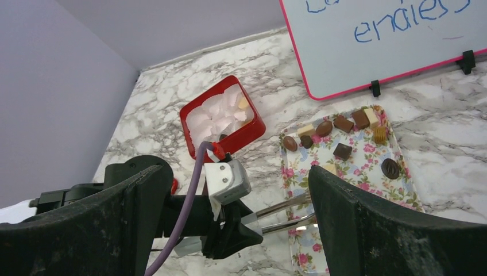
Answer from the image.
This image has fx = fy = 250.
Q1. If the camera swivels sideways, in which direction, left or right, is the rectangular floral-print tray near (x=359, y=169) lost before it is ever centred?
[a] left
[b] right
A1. a

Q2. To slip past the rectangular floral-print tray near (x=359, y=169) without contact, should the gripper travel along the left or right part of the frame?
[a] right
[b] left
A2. b

